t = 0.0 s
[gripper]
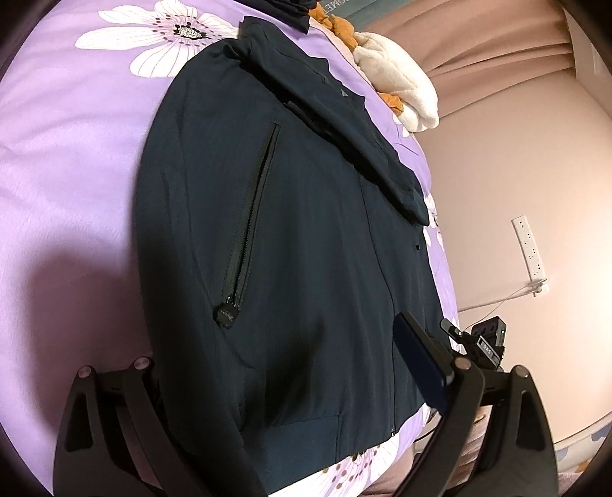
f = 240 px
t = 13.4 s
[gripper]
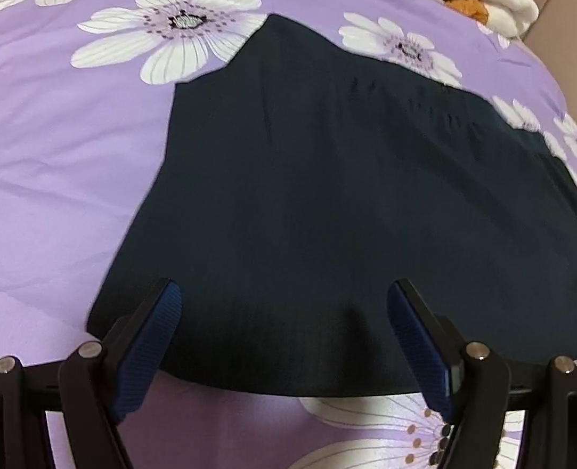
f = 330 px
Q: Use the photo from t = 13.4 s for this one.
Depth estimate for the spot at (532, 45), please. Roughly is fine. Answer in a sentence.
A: It's 42 inches away.
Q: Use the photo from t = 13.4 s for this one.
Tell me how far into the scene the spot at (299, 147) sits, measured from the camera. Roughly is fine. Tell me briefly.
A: Depth: 8 inches.
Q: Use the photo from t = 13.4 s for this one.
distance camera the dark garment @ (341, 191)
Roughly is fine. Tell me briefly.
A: Maybe 8 inches.
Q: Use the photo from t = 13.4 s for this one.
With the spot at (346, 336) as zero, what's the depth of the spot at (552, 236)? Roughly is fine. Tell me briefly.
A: 3 inches behind.
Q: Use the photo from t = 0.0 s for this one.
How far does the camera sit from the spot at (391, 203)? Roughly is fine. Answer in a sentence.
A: That's 15 inches.
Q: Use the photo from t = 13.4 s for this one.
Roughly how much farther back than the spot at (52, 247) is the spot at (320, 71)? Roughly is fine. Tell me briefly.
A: by 4 inches
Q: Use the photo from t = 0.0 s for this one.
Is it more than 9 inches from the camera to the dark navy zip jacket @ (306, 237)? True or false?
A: false
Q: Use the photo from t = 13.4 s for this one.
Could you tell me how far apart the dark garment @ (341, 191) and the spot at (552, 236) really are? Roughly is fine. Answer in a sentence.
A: My estimate is 9 inches.
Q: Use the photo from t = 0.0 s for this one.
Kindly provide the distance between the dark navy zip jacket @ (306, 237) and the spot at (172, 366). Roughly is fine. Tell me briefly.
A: Around 5 inches, point to point.
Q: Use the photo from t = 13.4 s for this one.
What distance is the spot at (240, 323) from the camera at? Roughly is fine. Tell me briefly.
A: About 6 inches.
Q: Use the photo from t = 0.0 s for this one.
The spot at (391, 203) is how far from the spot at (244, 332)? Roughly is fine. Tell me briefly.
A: Somewhere around 14 inches.
